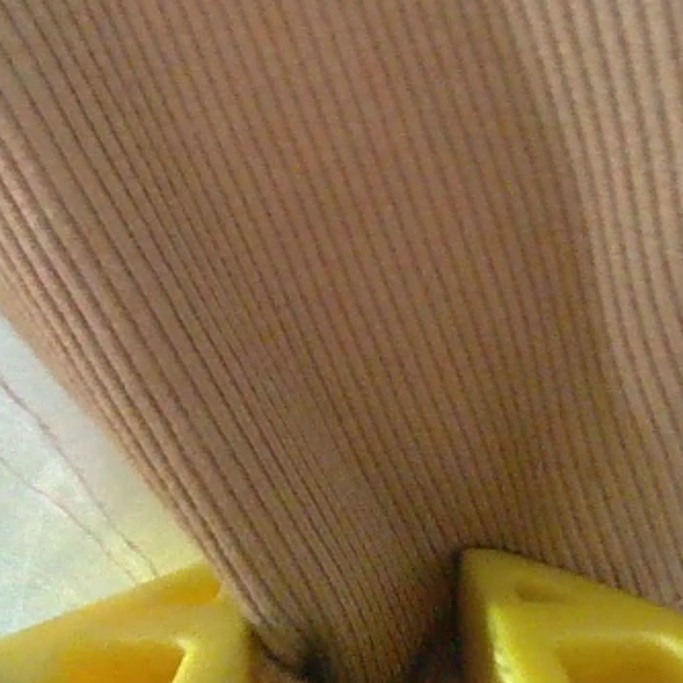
Robot, how far are your fingertips from the ribbed cloth at (386, 206)? Use a full sentence.
Answer:
The Euclidean distance from the gripper fingertips to the ribbed cloth at (386, 206) is 1.8 in.
